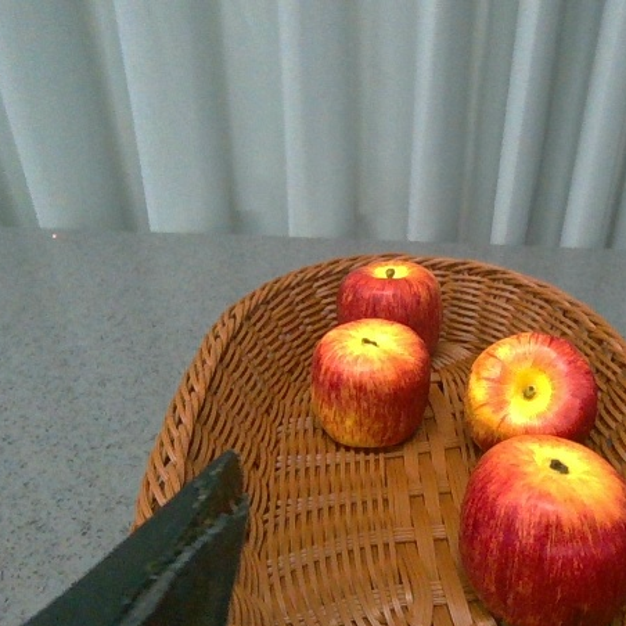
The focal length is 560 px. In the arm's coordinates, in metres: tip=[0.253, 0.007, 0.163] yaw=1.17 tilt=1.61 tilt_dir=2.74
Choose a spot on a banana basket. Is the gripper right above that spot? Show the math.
Banana basket: pixel (351, 578)
Going straight down, the gripper lands: below the image
Offset right in the image: about -0.020 m
Offset up in the image: about 0.083 m
Image right, in the arm's axes = (cos(yaw), sin(yaw)) = (cos(1.17), sin(1.17)) = (0.390, 0.921)
Image up, in the arm's axes = (-sin(yaw), cos(yaw)) = (-0.921, 0.390)
Move = offset right * image right + offset up * image up = -0.020 * (0.390, 0.921) + 0.083 * (-0.921, 0.390) = (-0.084, 0.014) m
Goal = tip + move = (0.253, 0.007) + (-0.084, 0.014) = (0.169, 0.021) m
Distance to move = sqrt((-0.084)^2 + 0.014^2) = 0.085 m
Lined up (within 0.02 m)? 0.085 >= 0.02, so no
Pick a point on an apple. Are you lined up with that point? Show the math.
Apple: pixel (550, 515)
Going straight down, the gripper lands: below the image
Offset right in the image: about 0.050 m
Offset up in the image: about 0.059 m
Image right, in the arm's axes = (cos(yaw), sin(yaw)) = (cos(1.17), sin(1.17)) = (0.390, 0.921)
Image up, in the arm's axes = (-sin(yaw), cos(yaw)) = (-0.921, 0.390)
Move = offset right * image right + offset up * image up = 0.050 * (0.390, 0.921) + 0.059 * (-0.921, 0.390) = (-0.035, 0.069) m
Goal = tip + move = (0.253, 0.007) + (-0.035, 0.069) = (0.218, 0.076) m
Distance to move = sqrt((-0.035)^2 + 0.069^2) = 0.077 m
Lined up (within 0.02 m)? 0.077 >= 0.02, so no
